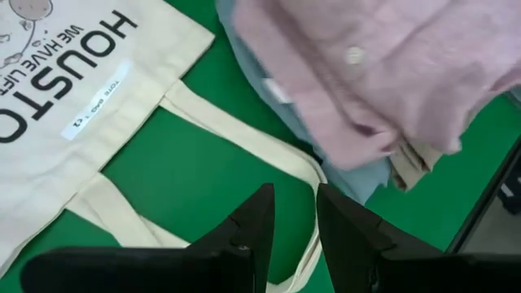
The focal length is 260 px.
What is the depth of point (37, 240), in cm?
21.9
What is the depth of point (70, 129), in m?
0.25
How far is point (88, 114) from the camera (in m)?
0.26
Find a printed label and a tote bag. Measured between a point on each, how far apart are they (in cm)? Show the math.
Printed label: at (76, 125), depth ≈ 24.9 cm
Tote bag: at (96, 54), depth ≈ 27.2 cm
Difference across the image ≈ 7.7 cm
Depth difference = 27.2 - 24.9 = 2.3 cm
Total distance = sqrt(difference across the image^2 + depth difference^2) = sqrt(7.7^2 + 2.3^2) = 8.0 cm
